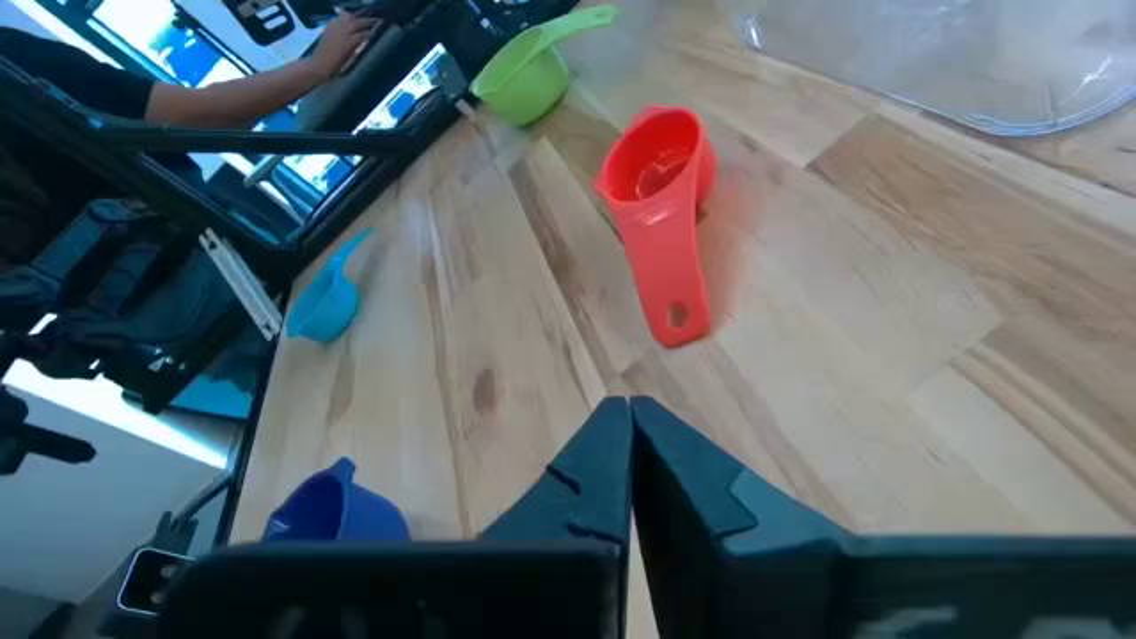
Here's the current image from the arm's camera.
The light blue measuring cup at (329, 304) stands 3 centimeters high.
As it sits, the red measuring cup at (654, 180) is 3 centimeters tall.
